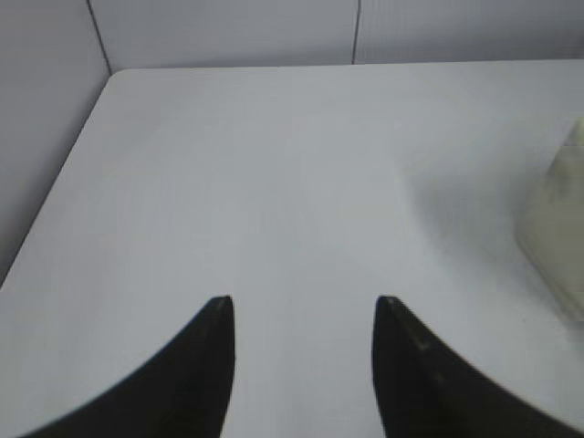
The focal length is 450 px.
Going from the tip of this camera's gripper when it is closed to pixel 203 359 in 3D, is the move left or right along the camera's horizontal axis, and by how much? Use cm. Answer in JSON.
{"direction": "left", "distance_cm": 2.0}

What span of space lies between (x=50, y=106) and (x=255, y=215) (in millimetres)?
292

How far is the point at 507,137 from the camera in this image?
22.84 inches

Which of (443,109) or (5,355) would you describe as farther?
(443,109)

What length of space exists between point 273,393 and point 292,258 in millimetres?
133

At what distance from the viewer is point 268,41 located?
2.302 feet

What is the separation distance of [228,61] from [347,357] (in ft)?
1.69

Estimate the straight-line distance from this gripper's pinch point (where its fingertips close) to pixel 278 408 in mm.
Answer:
261

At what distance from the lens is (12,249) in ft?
1.58

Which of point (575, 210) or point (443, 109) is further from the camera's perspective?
point (443, 109)

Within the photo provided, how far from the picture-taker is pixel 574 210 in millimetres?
361

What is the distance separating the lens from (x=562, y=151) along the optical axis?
37.0cm

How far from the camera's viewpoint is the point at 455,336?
1.281 ft

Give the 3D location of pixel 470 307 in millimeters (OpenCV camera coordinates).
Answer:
(162, 94, 410)

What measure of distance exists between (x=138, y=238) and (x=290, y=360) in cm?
20.8

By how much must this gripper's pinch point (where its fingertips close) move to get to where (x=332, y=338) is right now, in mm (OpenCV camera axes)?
(32, 81, 270)

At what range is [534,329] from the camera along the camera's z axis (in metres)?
0.40

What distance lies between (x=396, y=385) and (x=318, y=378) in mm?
289

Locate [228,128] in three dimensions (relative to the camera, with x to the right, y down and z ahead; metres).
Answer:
(-0.085, -0.102, 0.601)

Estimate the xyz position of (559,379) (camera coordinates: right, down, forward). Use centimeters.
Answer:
(21.5, 14.1, 36.4)

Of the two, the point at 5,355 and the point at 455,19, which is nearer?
the point at 5,355

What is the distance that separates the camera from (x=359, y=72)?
69.4cm

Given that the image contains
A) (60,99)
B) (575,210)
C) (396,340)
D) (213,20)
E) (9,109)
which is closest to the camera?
(396,340)

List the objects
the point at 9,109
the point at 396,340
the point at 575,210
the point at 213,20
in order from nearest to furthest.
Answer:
the point at 396,340 → the point at 575,210 → the point at 9,109 → the point at 213,20

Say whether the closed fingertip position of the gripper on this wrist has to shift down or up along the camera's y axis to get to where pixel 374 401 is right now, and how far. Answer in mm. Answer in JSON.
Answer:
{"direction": "down", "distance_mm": 119}

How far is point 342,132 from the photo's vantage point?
59.2 centimetres

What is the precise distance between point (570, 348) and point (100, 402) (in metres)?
0.42
